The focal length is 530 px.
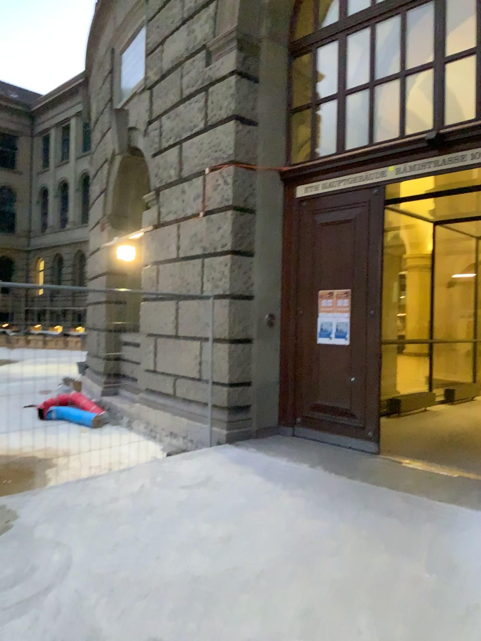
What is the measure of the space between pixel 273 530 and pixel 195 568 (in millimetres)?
700

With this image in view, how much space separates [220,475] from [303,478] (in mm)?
707

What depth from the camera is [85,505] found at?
3977 millimetres

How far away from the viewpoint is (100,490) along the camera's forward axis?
4.22 meters

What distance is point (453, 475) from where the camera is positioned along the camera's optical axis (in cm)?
477

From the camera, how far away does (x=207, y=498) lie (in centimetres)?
413

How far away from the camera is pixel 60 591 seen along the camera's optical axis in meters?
2.81

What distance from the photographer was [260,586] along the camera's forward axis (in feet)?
9.44

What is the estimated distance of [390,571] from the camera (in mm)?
3088

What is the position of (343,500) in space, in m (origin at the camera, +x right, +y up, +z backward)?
(0.80, -1.45, -4.12)

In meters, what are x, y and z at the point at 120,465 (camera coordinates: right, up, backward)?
(-1.09, -1.39, -4.88)

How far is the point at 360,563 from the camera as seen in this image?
316cm

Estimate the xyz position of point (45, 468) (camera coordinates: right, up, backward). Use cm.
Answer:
(-165, -131, -452)

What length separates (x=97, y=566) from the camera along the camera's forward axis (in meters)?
3.13
